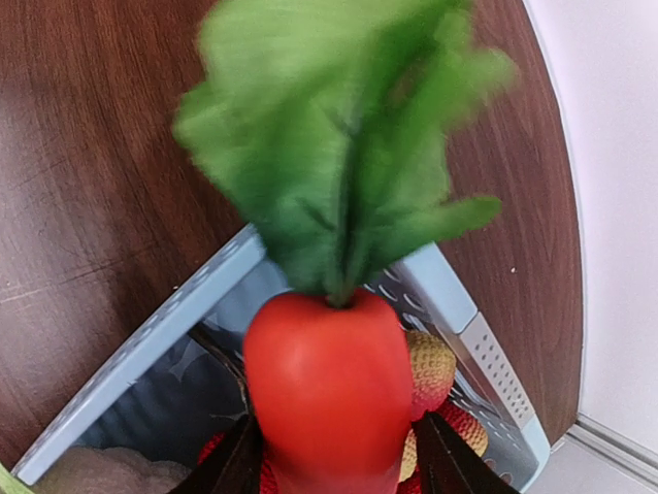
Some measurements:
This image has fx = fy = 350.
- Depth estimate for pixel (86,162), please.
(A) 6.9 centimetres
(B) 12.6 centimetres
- (B)
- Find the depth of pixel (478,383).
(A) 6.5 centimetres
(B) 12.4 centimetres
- (B)
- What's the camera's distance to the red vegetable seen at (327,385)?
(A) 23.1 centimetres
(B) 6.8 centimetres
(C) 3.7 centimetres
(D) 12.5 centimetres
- (B)
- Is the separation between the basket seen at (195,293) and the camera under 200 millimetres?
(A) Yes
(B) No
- (A)
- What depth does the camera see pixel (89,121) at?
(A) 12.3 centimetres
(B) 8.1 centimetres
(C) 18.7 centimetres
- (A)
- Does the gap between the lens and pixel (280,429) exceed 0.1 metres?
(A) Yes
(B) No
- (B)
